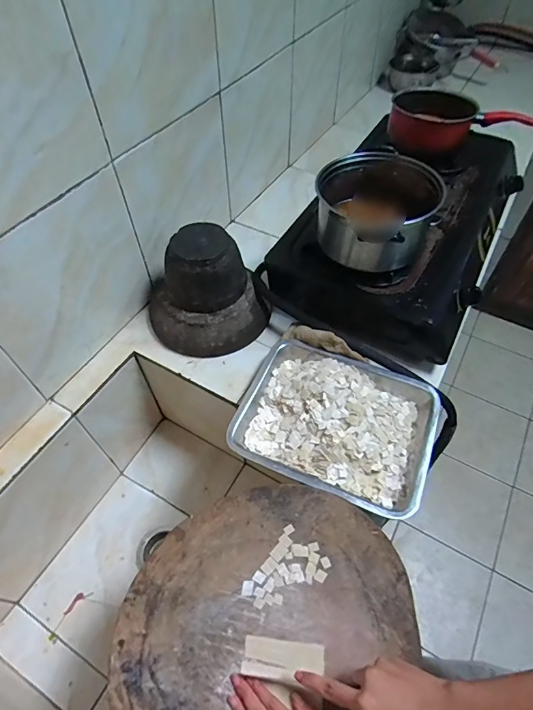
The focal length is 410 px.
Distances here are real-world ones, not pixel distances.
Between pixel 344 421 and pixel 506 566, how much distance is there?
3.253 feet

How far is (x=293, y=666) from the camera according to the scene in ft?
1.530

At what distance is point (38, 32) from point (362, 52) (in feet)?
3.553

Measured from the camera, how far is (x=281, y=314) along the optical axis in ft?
2.697

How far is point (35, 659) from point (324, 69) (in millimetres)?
1462

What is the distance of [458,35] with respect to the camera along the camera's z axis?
132.8cm

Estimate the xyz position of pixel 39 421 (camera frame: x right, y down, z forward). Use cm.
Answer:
(-39.2, 11.5, 71.0)

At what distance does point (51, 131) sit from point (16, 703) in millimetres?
829

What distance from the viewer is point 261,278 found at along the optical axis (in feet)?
2.778

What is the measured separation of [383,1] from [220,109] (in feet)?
2.707

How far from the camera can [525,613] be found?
3.836 ft

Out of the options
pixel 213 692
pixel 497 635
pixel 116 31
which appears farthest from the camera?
pixel 497 635

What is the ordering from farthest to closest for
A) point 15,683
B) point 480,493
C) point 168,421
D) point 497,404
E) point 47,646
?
point 497,404 > point 480,493 > point 168,421 > point 47,646 > point 15,683

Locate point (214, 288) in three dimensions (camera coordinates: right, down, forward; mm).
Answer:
(-92, -117, 732)

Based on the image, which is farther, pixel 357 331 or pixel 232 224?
pixel 232 224

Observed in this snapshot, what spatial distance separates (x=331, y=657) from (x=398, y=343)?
0.493 m

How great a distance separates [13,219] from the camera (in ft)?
1.776

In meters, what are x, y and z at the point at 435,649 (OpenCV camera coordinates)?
(0.468, 0.816, 1.141)

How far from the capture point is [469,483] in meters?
1.384

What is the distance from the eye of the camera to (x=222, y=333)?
76.7cm

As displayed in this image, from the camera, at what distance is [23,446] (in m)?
0.683

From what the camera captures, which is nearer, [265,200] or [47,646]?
[47,646]

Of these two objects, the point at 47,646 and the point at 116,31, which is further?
the point at 47,646
